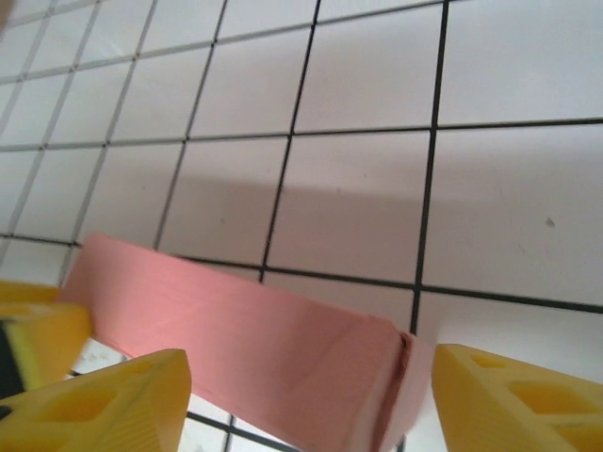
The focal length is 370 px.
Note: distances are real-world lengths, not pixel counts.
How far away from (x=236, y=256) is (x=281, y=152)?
0.082 metres

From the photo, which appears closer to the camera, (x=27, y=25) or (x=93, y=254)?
(x=93, y=254)

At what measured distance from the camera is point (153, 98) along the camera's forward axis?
35.0 cm

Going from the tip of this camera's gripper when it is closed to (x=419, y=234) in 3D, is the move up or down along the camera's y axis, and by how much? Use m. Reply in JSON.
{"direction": "up", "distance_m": 0.032}

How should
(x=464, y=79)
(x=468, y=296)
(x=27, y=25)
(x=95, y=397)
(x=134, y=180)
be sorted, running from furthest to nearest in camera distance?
(x=27, y=25) → (x=134, y=180) → (x=464, y=79) → (x=468, y=296) → (x=95, y=397)

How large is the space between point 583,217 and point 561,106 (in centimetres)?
6.6

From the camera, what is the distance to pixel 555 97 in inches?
8.22

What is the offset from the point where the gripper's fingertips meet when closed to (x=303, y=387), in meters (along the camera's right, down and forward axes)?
(-0.001, 0.013, 0.019)

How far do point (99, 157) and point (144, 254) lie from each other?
250mm

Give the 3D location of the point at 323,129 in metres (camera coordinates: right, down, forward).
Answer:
(0.016, -0.071, 0.264)

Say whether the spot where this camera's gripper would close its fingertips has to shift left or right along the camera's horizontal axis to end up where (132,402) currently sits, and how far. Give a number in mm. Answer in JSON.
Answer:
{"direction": "left", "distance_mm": 33}

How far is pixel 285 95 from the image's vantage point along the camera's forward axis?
11.29 inches

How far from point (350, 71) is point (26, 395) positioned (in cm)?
26.3

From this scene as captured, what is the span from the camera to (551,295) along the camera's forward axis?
182 mm

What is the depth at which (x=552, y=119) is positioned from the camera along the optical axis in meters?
0.206

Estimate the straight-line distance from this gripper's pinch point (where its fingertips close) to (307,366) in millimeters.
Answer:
22

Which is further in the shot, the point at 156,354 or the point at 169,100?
the point at 169,100

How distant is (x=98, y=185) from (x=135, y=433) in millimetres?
328

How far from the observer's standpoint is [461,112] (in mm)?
228

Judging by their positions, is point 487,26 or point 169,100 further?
point 169,100

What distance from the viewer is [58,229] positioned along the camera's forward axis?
346mm

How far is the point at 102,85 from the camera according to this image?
390 mm

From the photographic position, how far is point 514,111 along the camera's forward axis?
21.5 centimetres

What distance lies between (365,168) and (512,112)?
0.090 metres

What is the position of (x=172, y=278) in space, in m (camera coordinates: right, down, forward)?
(-0.050, 0.019, 0.145)

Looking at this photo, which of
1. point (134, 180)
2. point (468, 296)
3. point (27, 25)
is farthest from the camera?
point (27, 25)

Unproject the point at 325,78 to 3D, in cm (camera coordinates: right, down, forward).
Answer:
(1.8, -11.3, 27.7)
